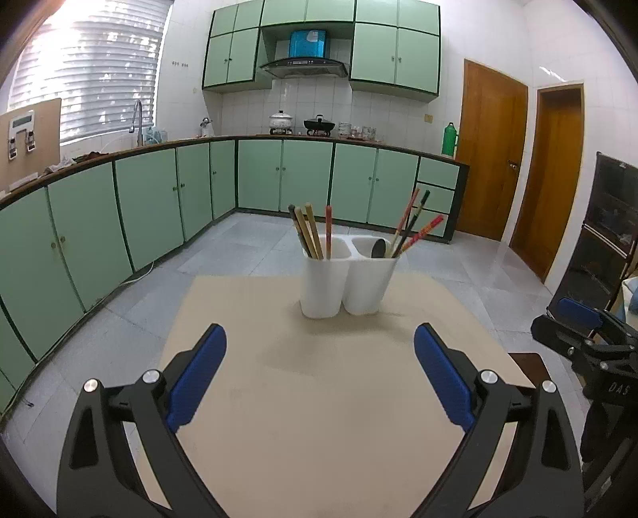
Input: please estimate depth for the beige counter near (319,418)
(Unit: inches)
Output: 9.6
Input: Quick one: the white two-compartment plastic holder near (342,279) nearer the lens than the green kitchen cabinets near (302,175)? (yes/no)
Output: Yes.
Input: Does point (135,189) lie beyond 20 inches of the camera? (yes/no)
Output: Yes.
